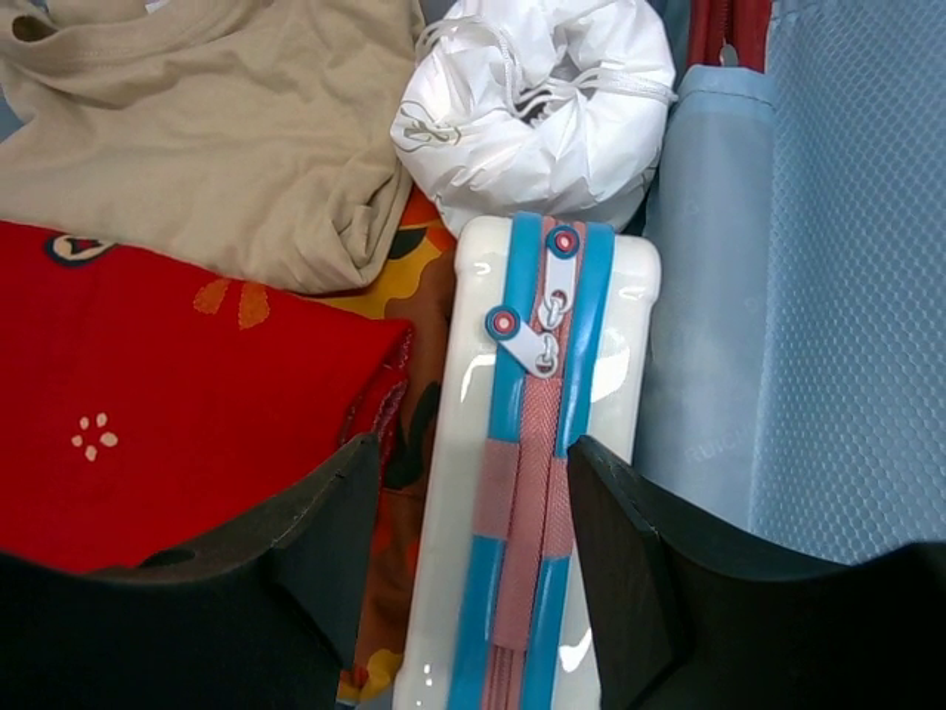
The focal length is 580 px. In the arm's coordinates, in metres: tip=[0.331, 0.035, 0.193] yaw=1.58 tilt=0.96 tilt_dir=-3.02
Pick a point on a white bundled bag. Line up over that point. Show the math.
White bundled bag: pixel (532, 104)
Where the gripper would land: (501, 438)
Error right in the picture: about 0.011 m
Error up in the picture: about 0.153 m
Picture right, in the arm's axes = (cos(yaw), sin(yaw)) = (cos(1.58), sin(1.58)) = (-0.009, 1.000)
Picture up, in the arm's axes = (-sin(yaw), cos(yaw)) = (-1.000, -0.009)
Move = error right * picture right + error up * picture up = 0.011 * (-0.009, 1.000) + 0.153 * (-1.000, -0.009) = (-0.153, 0.010) m
New position = tip + move = (0.331, 0.035) + (-0.153, 0.010) = (0.178, 0.045) m
Length of the move = sqrt((-0.153)^2 + 0.010^2) = 0.153 m
Lined up already (within 0.02 m)? 0.153 >= 0.02, so no
